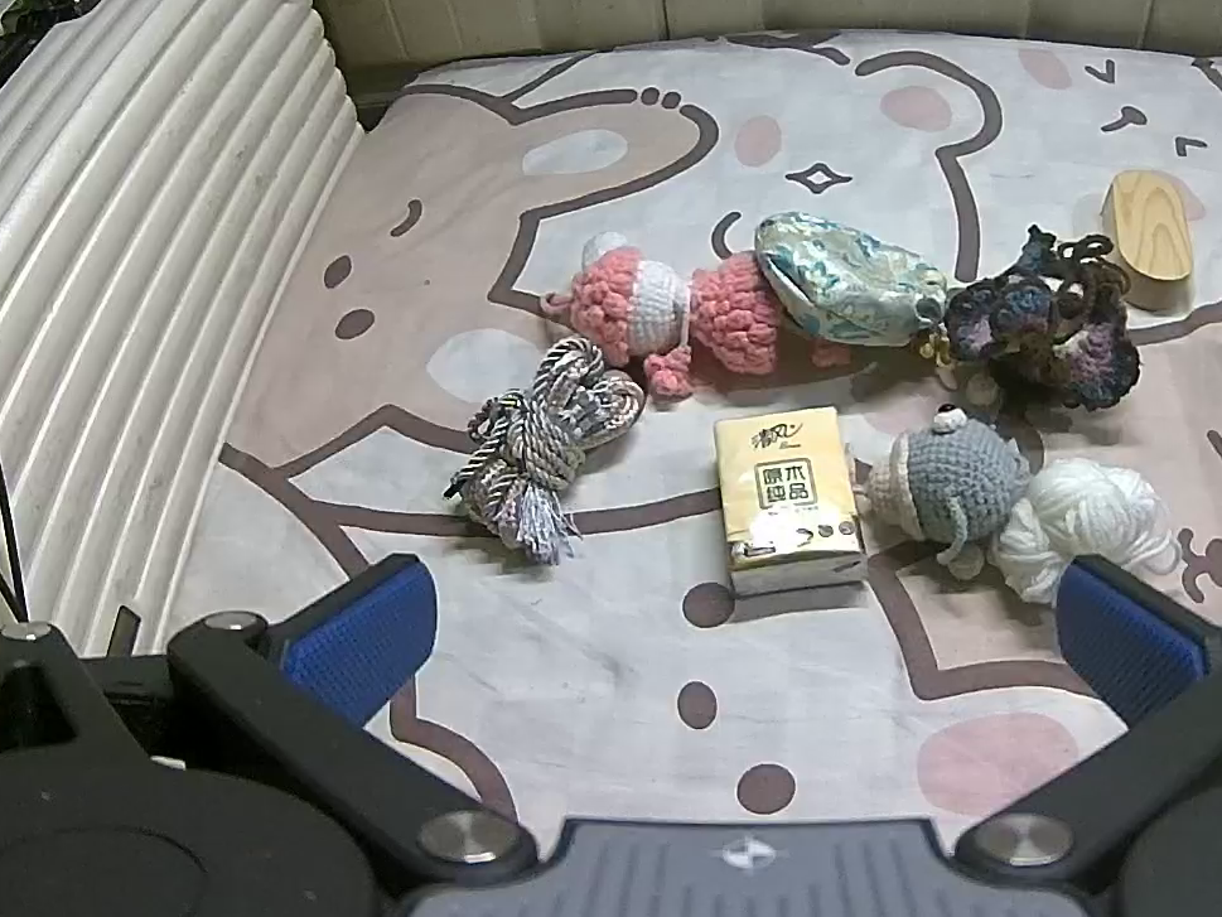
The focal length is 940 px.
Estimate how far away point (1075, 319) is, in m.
0.40
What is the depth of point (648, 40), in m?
0.65
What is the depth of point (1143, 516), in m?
0.34
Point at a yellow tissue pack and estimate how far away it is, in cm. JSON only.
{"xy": [788, 497], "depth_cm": 37.6}
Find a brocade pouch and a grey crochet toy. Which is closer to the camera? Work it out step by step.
Brocade pouch: pixel (850, 283), depth ~ 40.8 cm
Grey crochet toy: pixel (956, 471), depth ~ 35.5 cm
Depths: 35.5 < 40.8
Closer: grey crochet toy
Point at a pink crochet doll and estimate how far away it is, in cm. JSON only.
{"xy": [679, 313], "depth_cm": 43.8}
